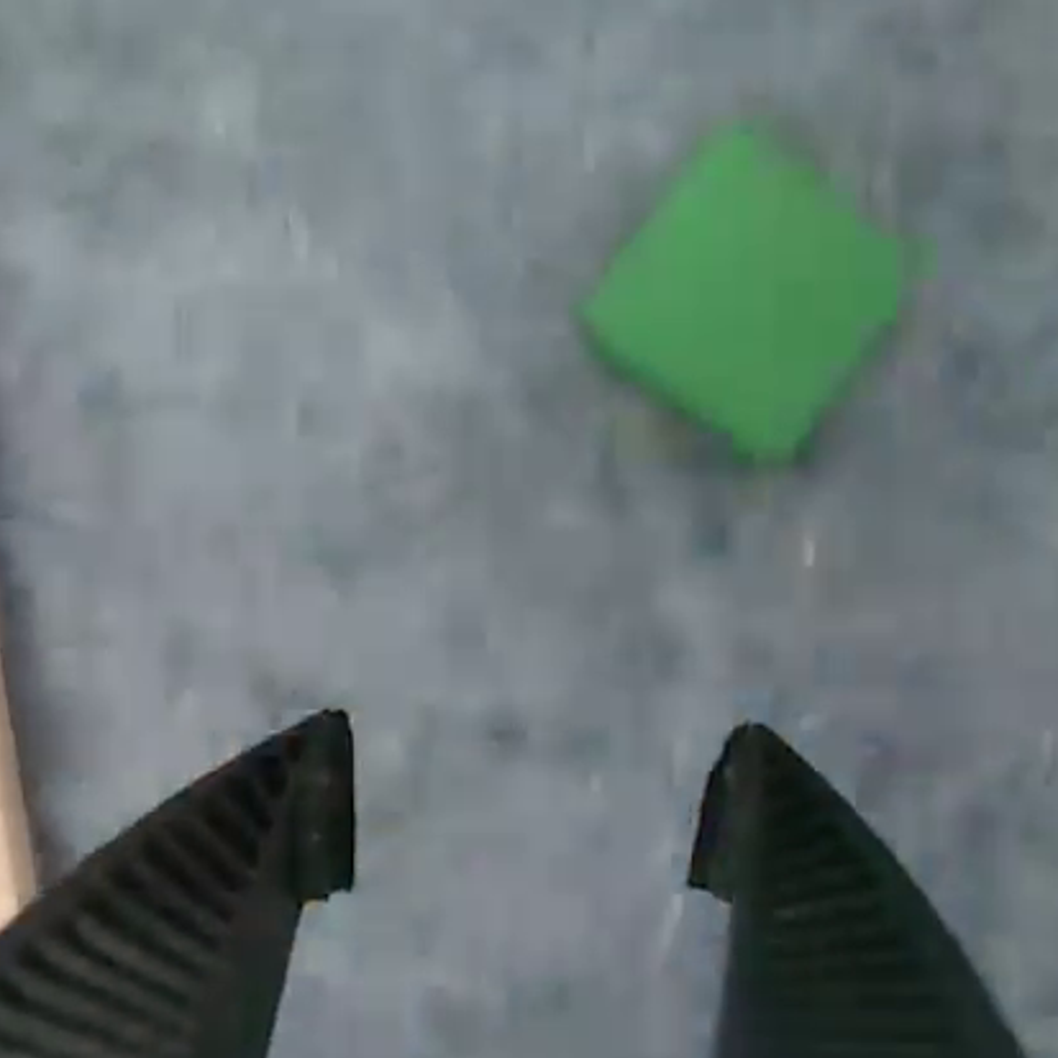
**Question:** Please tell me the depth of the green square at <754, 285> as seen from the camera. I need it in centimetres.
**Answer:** 16.0 cm.

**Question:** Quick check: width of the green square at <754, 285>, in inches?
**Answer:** 1.4 in.

